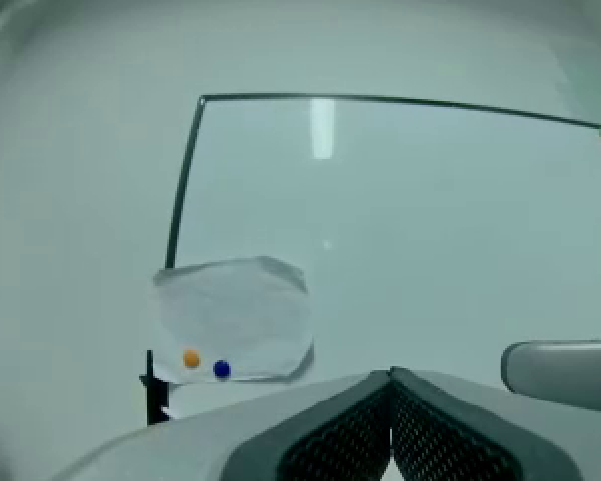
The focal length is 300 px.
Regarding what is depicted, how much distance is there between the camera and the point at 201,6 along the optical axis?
1283mm

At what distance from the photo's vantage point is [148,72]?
1.153m

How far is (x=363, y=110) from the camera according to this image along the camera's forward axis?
0.658 metres

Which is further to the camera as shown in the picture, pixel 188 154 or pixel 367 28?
pixel 367 28

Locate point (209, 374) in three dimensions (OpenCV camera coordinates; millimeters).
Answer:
(-167, 237, 527)

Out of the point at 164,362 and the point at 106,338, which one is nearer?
the point at 164,362

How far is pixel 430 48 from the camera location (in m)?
1.096

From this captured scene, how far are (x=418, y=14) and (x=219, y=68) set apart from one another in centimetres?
99.0

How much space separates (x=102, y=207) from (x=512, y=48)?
1.896 m

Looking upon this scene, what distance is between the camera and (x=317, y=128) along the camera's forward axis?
65.1 centimetres

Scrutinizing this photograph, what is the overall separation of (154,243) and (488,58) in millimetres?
1538

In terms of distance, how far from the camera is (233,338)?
21.06 inches

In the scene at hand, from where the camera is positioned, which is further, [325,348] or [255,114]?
[255,114]

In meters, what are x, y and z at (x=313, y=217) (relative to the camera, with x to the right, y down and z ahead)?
(0.024, -0.044, 0.589)

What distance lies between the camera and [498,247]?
1.754ft

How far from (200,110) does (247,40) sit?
2.335 ft

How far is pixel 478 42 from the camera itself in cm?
110.5

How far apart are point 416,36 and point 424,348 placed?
1330 millimetres

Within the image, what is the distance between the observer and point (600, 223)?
1.712ft

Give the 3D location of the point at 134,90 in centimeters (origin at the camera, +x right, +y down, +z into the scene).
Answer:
(-69.8, -58.8, 112.6)

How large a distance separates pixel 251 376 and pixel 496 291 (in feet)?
1.609

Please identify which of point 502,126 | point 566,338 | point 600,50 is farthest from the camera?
point 600,50

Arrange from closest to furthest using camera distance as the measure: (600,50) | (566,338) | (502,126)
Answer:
(566,338), (502,126), (600,50)
